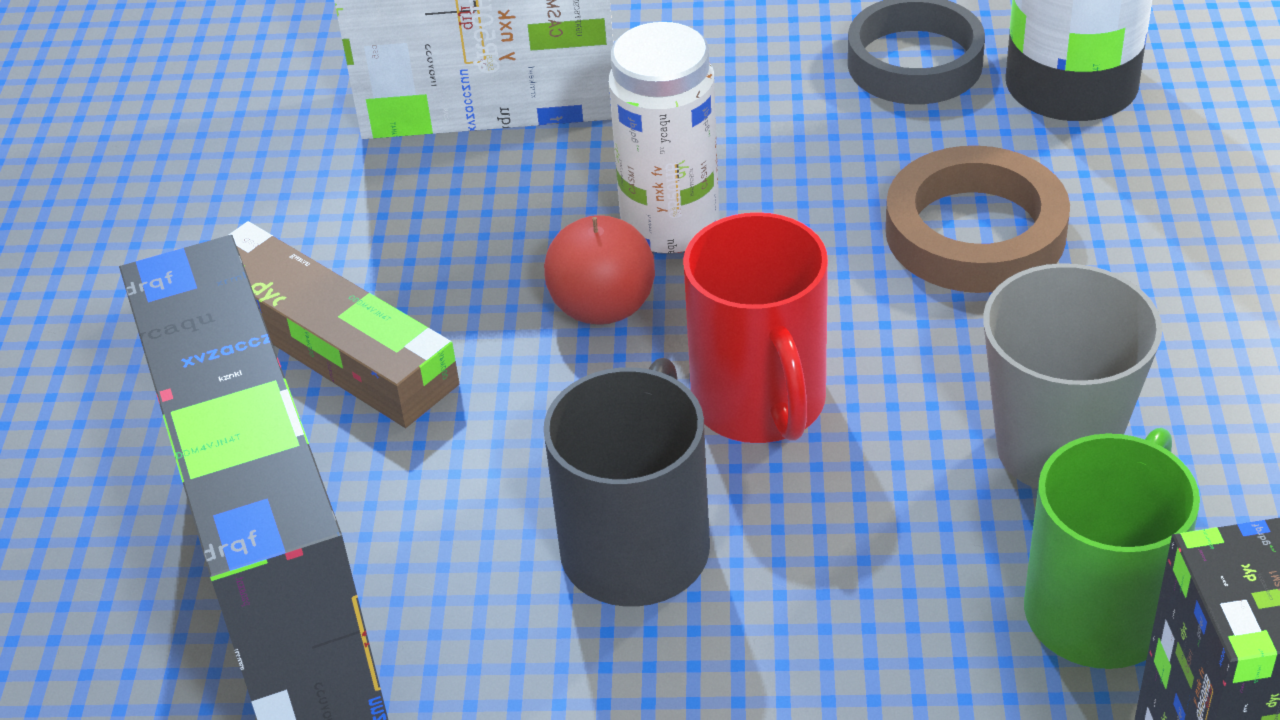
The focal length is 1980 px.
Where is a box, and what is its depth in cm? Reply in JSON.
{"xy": [346, 330], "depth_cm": 113.7}
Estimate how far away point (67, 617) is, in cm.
104.4
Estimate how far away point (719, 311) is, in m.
1.04
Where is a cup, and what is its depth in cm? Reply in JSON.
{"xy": [1066, 344], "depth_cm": 108.1}
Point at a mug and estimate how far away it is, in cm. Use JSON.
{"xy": [1092, 579], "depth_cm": 93.9}
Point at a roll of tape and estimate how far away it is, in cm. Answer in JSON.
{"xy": [916, 79], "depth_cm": 130.0}
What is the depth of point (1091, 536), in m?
1.02
